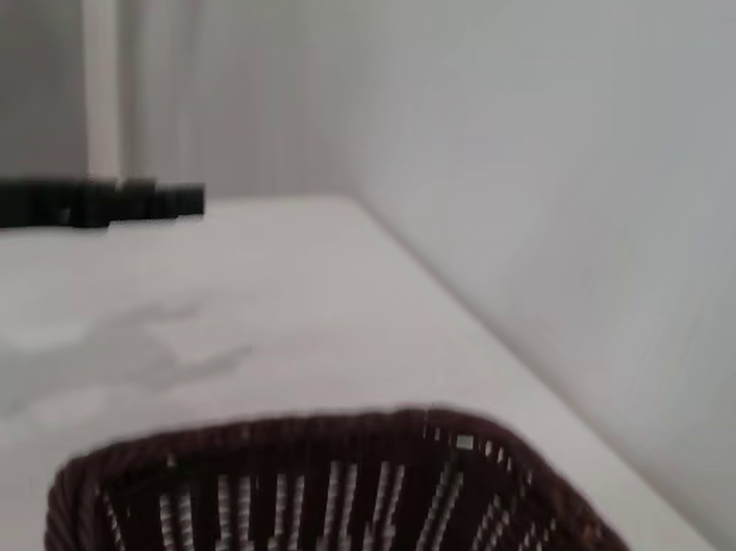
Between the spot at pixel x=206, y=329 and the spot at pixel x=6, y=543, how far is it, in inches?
9.4 inches

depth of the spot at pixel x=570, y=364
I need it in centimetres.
63.8 centimetres

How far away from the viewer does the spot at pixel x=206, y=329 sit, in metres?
0.656 metres

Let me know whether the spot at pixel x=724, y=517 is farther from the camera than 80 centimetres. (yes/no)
no

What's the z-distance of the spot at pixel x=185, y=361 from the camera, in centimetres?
61.4 centimetres

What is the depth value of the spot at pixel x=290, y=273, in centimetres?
75.4 centimetres

